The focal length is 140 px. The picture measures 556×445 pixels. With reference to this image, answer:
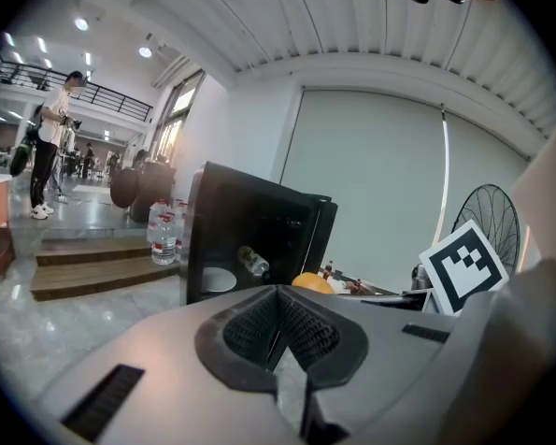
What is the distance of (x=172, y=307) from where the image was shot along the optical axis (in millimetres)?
1036

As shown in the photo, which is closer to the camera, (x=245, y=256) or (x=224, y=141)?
(x=245, y=256)

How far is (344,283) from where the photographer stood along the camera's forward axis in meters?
1.397

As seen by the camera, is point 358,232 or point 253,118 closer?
point 358,232

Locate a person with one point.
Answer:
(52, 137)

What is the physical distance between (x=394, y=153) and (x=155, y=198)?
3.252m

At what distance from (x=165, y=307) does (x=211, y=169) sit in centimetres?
144.8

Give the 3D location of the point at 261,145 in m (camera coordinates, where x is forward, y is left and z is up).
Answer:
(1.566, 0.202, 0.929)

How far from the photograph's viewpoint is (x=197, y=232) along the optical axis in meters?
0.294

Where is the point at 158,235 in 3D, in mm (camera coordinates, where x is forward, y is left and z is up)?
(1255, 1276, -150)

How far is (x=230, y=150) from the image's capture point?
5.874 ft

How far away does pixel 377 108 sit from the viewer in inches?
47.51

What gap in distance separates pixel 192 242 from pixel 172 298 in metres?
1.361

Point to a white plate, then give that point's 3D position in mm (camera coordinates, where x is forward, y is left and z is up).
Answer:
[218, 279], at (509, 230, -225)

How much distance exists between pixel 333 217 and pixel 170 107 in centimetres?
700.9

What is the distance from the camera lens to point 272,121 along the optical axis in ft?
4.936

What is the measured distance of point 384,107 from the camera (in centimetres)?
116.6

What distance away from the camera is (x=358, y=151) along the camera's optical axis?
1.352m

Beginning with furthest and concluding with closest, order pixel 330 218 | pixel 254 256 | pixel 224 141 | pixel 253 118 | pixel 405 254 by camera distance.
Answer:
pixel 224 141 → pixel 253 118 → pixel 405 254 → pixel 254 256 → pixel 330 218
